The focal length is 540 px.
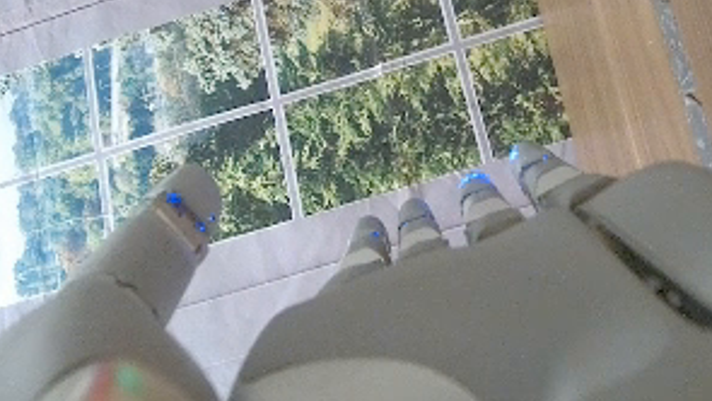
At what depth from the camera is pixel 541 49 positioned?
0.517 meters

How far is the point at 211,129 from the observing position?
575 millimetres

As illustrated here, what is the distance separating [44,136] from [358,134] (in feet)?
1.121

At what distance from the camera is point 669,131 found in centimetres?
28.5

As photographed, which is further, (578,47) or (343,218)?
(343,218)

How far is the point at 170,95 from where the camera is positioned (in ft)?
1.922

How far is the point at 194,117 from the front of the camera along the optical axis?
579 mm

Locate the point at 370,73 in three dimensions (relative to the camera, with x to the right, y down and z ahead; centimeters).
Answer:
(1.6, -12.2, 54.8)

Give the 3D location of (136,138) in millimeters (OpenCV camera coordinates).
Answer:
(-229, -63, 589)

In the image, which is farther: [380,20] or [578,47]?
[380,20]

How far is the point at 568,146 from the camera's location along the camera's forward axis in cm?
50.7

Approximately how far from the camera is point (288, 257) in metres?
0.551

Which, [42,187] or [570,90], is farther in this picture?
[42,187]

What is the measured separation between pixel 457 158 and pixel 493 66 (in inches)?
3.67

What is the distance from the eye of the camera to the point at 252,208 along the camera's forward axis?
562mm

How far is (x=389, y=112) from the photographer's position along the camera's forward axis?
542mm

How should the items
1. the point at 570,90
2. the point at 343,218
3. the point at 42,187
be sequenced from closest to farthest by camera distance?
the point at 570,90, the point at 343,218, the point at 42,187

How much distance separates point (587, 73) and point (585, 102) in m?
0.031

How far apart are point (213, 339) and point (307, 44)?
285 mm

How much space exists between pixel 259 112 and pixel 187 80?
3.46 inches

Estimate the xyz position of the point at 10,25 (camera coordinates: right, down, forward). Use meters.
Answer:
(-0.389, -0.186, 0.629)

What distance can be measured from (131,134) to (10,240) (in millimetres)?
158

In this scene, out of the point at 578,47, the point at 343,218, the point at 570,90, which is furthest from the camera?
the point at 343,218
